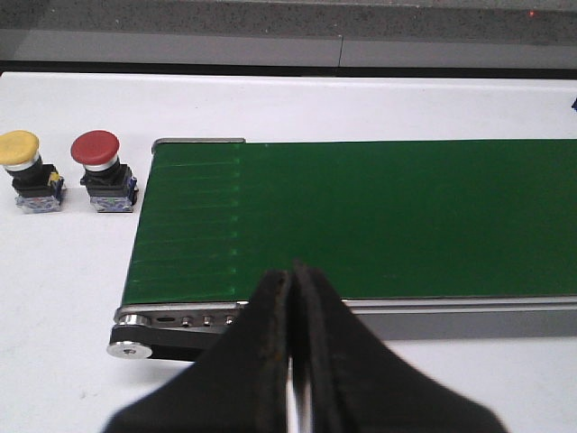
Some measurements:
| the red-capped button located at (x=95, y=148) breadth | 4 cm |
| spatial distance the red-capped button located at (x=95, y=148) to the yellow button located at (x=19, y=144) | 6 cm |
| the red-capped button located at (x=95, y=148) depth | 37 cm |
